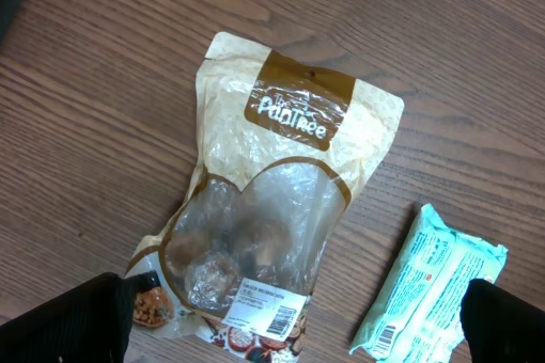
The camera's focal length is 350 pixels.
**Question:** Which side of the gripper, from the camera's view, would an incorrect description put the teal packet @ (410,332) on, right or left?
**Answer:** left

**Question:** Does the right side of the frame lie nearer to the teal packet @ (410,332) than the left side does?
**Answer:** yes

